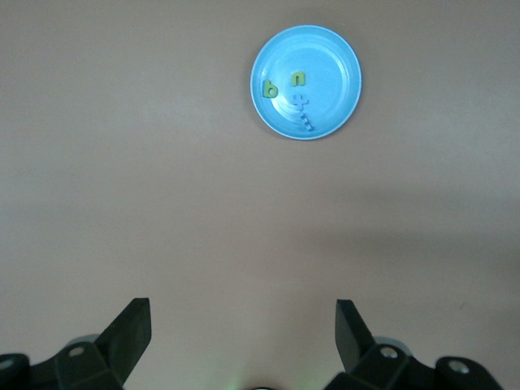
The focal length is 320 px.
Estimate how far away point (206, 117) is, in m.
0.617
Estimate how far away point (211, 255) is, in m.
0.664
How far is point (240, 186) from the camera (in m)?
0.635
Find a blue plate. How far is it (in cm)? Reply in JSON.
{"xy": [333, 58], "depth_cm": 57.2}
